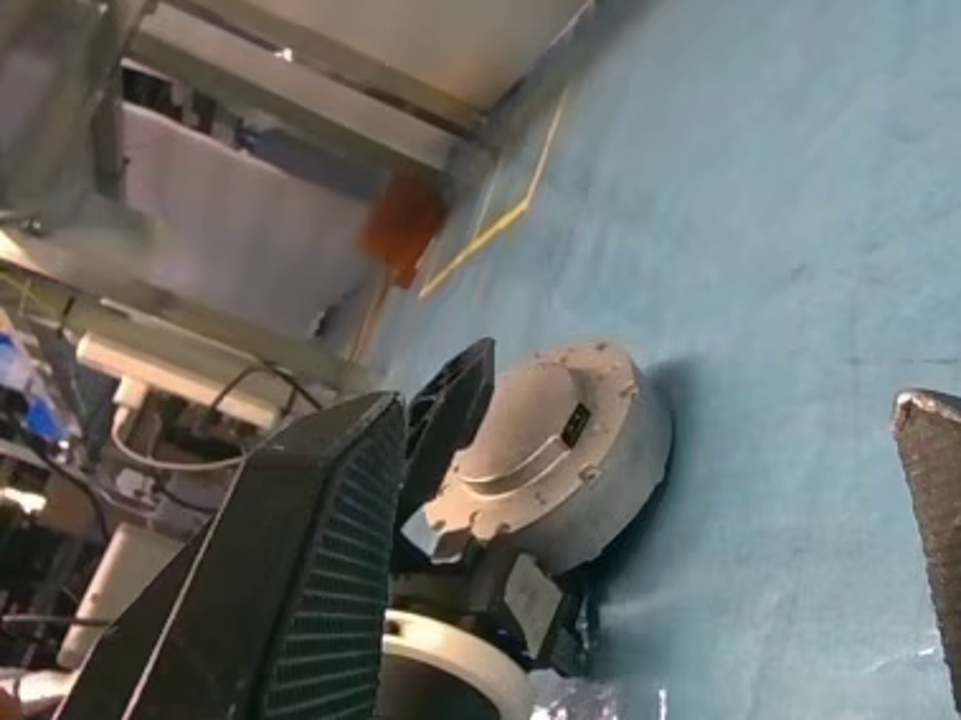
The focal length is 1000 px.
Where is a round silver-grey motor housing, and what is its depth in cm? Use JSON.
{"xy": [566, 455], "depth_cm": 36.0}
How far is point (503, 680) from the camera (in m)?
0.311
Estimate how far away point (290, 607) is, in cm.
6.7
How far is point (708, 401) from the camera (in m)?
0.358
